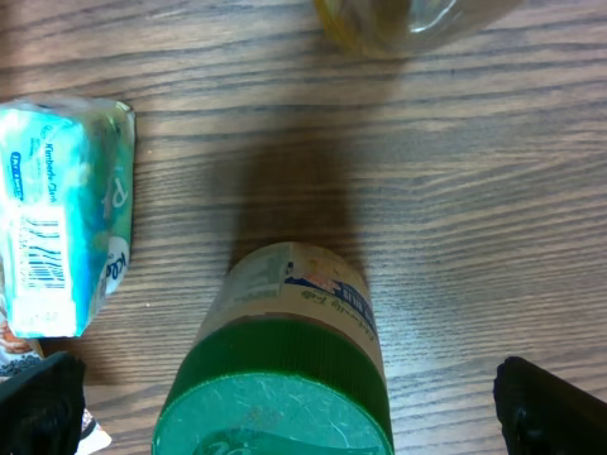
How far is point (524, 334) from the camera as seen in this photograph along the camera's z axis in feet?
0.607

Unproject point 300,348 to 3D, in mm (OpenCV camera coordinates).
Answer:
(-1, 30, 103)

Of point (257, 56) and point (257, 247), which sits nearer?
point (257, 56)

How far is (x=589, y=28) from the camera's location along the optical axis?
0.142 metres

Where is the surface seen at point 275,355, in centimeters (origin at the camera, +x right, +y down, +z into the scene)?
(-0.7, 3.1, 9.9)

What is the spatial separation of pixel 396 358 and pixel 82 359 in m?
0.154

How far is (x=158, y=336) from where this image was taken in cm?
19.6

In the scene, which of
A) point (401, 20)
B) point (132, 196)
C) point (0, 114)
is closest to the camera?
point (0, 114)

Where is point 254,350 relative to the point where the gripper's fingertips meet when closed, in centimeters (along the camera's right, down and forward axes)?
(-1.1, -0.4, 0.7)

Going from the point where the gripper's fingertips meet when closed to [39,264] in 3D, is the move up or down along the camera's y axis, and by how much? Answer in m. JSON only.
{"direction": "up", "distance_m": 0.023}

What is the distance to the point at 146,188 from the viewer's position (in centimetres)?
17.0

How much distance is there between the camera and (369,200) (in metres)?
0.167

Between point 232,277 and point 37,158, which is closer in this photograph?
point 37,158

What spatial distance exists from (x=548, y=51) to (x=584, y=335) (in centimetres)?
12.4

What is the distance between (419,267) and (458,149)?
5.1 centimetres

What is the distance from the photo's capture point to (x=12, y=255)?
0.412 feet

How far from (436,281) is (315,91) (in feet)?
0.311

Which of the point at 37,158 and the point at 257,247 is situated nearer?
the point at 37,158

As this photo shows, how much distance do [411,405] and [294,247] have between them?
10.4 centimetres

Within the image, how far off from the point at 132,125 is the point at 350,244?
0.100 m

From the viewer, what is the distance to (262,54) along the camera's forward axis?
0.150 meters

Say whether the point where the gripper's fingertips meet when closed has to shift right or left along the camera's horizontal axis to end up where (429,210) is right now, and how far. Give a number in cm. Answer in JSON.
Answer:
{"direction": "right", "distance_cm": 5.2}

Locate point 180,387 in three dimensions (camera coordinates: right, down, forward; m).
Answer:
(-0.031, 0.040, 0.101)

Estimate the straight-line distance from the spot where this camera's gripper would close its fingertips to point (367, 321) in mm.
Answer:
51

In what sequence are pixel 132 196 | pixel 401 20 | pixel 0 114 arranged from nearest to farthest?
pixel 0 114 → pixel 401 20 → pixel 132 196

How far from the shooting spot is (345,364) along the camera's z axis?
0.104 m

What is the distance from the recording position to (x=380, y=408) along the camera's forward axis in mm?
101
